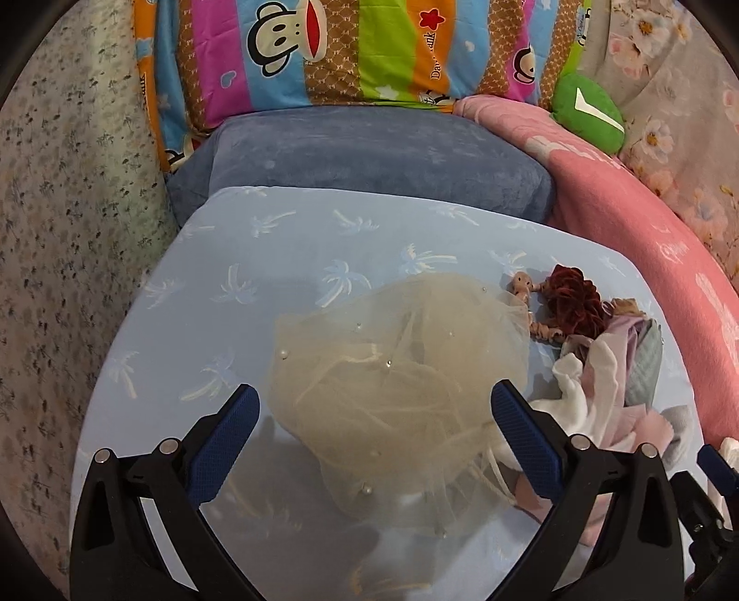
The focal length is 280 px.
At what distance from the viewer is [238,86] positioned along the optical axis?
446mm

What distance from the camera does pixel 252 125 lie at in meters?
0.474

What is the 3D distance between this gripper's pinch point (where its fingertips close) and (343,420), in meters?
0.048

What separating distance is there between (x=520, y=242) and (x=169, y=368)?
1.208ft

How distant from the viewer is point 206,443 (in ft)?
0.221

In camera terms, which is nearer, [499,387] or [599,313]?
[499,387]

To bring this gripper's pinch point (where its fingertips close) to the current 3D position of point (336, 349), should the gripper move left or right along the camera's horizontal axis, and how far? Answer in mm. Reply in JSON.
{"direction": "left", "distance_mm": 27}

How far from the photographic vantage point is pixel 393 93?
62.9 centimetres

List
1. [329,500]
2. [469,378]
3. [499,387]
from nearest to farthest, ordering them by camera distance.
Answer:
[499,387] → [329,500] → [469,378]

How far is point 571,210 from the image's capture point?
510mm

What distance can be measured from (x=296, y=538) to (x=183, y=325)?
0.580 feet

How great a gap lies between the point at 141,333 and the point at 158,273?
7.3cm

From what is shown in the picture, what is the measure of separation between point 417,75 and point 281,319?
0.751 metres

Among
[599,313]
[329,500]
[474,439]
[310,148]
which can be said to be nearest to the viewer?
[329,500]

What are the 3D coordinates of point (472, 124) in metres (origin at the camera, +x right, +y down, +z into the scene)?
(0.280, -0.516, 0.673)

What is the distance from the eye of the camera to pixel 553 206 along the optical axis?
1.873 feet

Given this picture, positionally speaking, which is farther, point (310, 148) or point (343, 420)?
point (310, 148)

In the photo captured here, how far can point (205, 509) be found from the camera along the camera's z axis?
4.44 inches

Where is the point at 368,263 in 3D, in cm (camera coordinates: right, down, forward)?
(-0.6, -3.4, 24.8)

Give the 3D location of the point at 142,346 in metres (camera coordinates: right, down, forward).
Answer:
(-0.191, 0.037, 0.173)

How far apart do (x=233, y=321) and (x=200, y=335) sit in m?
0.029

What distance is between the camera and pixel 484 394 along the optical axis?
16.9 centimetres

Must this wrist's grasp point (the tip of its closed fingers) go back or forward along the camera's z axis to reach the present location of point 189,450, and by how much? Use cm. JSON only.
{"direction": "back", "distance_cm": 6.8}

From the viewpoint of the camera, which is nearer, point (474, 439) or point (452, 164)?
point (474, 439)

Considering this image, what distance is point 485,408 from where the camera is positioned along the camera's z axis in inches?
6.40

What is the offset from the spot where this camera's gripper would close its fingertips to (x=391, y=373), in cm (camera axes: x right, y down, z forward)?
(1.0, 1.1, 4.9)

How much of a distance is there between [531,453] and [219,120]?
0.780m
